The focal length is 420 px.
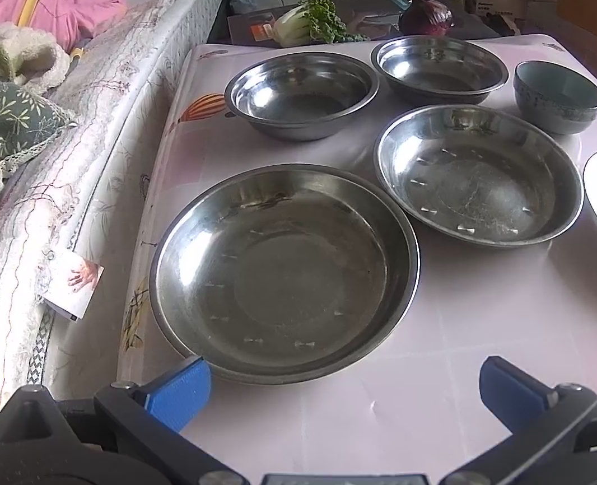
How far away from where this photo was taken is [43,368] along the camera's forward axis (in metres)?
0.330

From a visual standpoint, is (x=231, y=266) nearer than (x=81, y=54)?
Yes

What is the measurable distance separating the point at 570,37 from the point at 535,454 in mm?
1296

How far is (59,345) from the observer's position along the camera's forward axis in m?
0.357

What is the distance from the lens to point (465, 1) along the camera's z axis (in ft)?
4.990

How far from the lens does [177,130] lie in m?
0.501

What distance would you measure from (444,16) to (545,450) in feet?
2.561

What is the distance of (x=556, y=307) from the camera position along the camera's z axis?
0.928 feet

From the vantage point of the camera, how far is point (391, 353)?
281 millimetres

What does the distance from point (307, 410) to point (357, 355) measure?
0.177 ft

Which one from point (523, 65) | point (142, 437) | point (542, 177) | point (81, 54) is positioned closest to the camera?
point (142, 437)

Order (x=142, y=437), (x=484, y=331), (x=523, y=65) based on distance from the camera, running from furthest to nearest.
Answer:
(x=523, y=65)
(x=484, y=331)
(x=142, y=437)

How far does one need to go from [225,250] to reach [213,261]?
0.60 inches

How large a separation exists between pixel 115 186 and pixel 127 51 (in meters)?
0.256

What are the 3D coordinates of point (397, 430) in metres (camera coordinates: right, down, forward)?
(0.062, 0.122, 0.245)

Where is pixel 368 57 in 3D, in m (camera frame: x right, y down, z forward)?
(0.097, -0.272, 0.565)

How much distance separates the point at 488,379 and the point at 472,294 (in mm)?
203

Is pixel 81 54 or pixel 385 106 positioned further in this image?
pixel 81 54

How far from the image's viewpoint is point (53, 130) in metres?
0.442

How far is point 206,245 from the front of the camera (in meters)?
0.348

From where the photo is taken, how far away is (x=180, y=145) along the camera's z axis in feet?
1.553

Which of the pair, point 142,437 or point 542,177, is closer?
point 142,437

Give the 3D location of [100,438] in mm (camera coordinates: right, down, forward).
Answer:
(-48, 45, 82)
